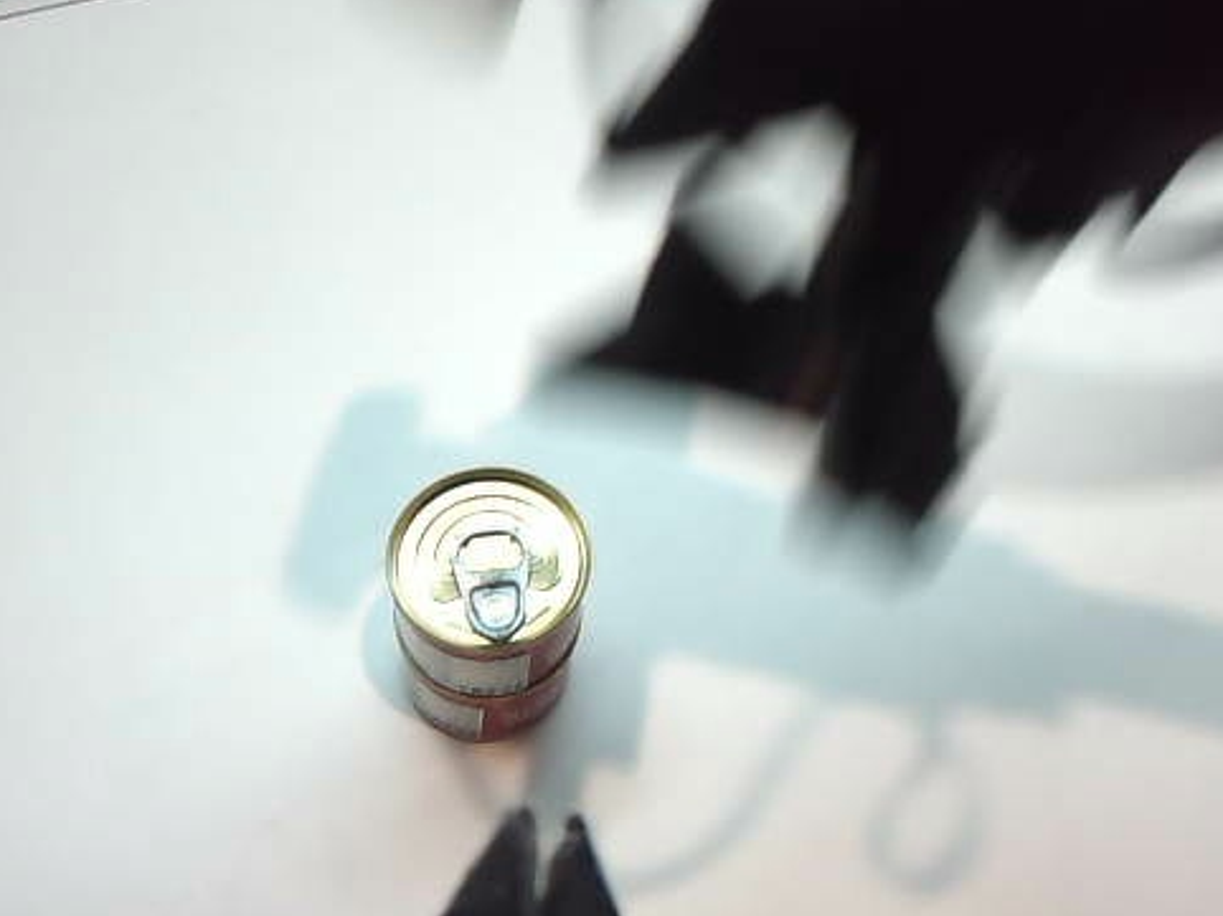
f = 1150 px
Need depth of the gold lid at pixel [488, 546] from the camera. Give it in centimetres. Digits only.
31.8

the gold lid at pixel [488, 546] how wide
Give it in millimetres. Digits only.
54

